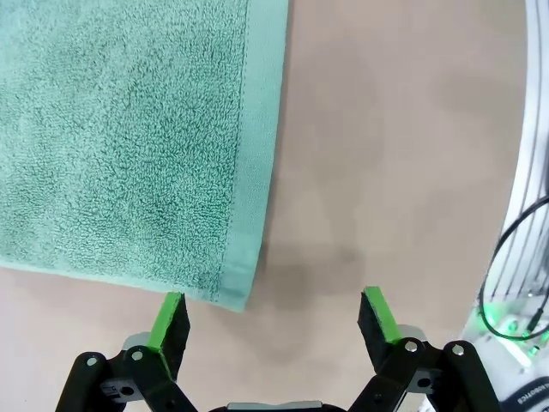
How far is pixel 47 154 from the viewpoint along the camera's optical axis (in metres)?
0.135

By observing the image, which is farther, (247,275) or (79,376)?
(247,275)

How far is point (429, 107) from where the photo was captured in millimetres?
132

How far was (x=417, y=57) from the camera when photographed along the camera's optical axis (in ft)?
0.407

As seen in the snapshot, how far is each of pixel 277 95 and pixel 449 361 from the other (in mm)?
125

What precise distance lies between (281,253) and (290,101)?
0.241 ft

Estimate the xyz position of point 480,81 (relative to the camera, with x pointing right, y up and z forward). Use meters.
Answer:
(0.108, 0.067, 0.127)

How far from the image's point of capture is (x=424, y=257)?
15.8 centimetres

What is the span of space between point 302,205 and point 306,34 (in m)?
0.079

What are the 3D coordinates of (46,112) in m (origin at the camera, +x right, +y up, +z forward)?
(-0.120, 0.052, 0.128)

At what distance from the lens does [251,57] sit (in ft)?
0.409

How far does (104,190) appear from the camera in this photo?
142 millimetres

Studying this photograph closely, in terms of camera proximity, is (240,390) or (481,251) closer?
(481,251)

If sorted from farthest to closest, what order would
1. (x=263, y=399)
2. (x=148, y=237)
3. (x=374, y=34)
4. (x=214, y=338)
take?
(x=263, y=399) → (x=214, y=338) → (x=148, y=237) → (x=374, y=34)

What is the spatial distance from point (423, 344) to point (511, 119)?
13.3 cm

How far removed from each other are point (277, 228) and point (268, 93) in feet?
0.210

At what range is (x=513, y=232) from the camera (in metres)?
0.309

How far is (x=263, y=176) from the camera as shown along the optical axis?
0.142 metres

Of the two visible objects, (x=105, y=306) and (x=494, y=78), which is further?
(x=105, y=306)

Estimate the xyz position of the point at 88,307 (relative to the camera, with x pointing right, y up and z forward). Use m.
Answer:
(-0.117, -0.061, 0.167)

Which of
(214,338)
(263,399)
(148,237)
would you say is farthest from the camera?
(263,399)

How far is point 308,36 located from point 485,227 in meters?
0.143

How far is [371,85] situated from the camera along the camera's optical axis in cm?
12.9
